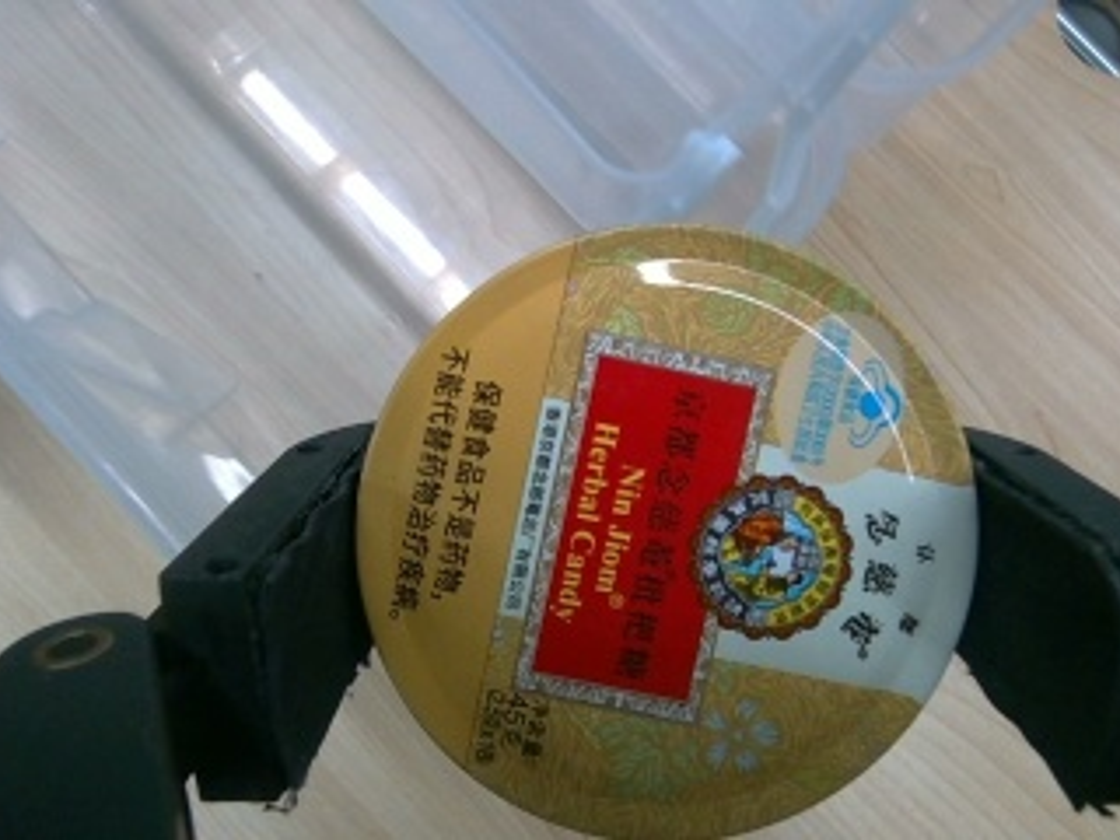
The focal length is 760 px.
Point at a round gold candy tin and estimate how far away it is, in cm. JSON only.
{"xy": [670, 523], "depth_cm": 7.9}
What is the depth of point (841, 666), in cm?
8.0
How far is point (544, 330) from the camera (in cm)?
7.9
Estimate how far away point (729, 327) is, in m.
0.079
